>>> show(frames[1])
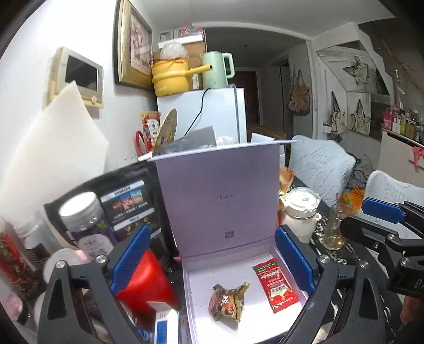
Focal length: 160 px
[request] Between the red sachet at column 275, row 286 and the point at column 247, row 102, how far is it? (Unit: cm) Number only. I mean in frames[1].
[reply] 380.8
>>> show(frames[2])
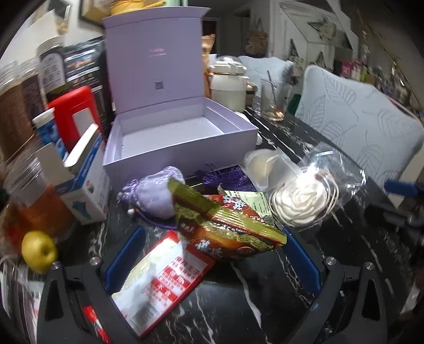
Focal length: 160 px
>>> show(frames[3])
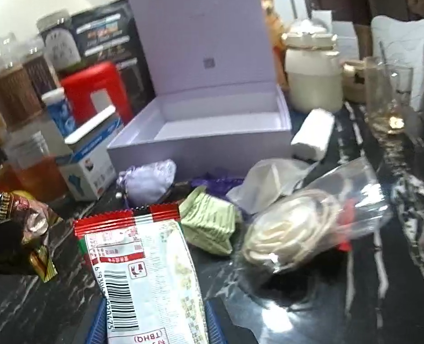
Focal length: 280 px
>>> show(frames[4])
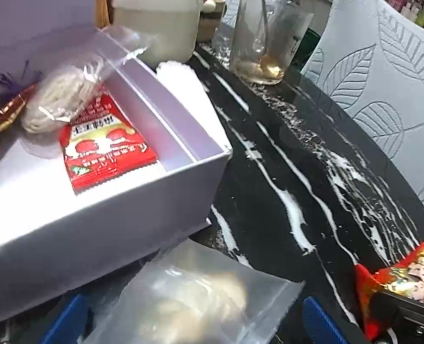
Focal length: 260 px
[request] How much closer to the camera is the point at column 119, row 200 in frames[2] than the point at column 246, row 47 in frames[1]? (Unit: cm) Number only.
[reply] 156.6
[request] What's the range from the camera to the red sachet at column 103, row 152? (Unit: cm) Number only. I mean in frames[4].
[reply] 16.3
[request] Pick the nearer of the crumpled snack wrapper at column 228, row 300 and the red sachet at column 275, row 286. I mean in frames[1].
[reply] crumpled snack wrapper
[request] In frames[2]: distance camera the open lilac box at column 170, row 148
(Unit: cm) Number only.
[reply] 18.9
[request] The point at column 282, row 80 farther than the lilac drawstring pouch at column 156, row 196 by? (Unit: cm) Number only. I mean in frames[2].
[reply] 33.8
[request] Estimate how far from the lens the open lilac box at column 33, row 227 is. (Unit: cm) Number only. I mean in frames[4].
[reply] 7.0
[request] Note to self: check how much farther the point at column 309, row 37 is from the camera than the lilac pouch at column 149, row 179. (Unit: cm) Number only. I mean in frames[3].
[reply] 8.9
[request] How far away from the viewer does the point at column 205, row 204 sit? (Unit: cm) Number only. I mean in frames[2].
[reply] 10.1
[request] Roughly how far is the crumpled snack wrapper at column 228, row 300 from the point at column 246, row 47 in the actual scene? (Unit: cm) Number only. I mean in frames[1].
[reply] 268.4
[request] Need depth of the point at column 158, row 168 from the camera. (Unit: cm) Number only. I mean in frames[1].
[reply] 25.5
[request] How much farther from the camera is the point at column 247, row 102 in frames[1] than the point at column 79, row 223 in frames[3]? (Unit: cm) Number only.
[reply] 329.4
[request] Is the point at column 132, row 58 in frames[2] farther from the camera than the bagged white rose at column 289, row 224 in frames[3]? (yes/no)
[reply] Yes
